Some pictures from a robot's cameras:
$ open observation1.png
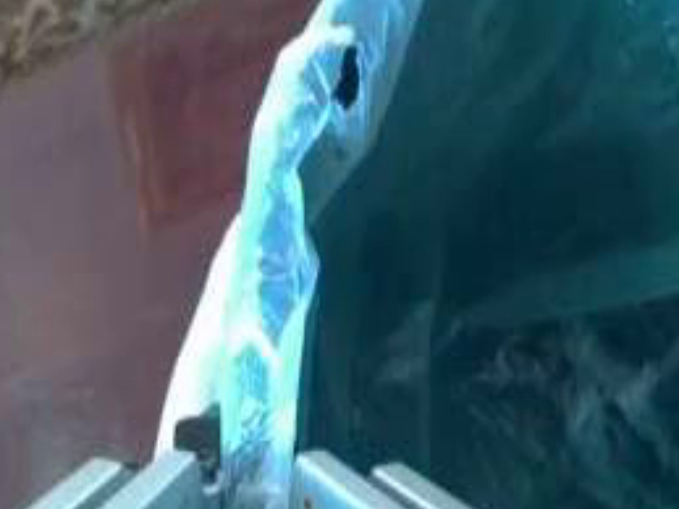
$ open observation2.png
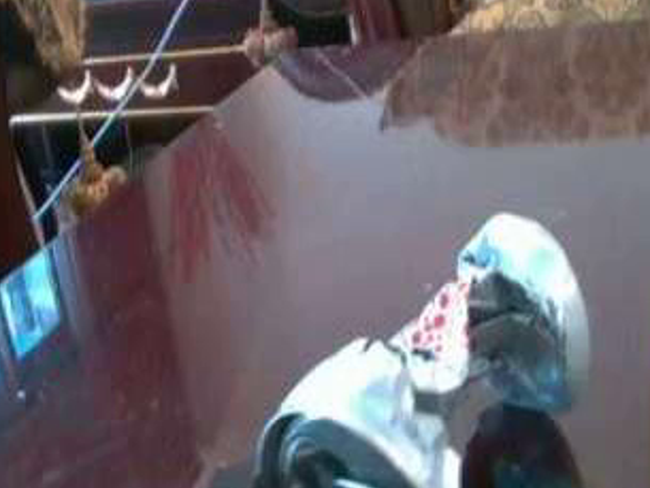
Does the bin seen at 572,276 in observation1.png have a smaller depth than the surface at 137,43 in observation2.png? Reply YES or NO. YES.
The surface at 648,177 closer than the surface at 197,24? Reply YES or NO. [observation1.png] YES.
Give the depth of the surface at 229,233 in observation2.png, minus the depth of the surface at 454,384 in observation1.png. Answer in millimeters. 102 mm.
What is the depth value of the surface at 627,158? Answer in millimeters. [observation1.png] 288 mm.
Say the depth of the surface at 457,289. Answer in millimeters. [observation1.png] 293 mm.
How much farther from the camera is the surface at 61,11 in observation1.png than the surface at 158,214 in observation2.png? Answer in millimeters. 763 mm.
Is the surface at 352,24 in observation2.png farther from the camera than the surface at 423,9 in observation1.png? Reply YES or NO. YES.
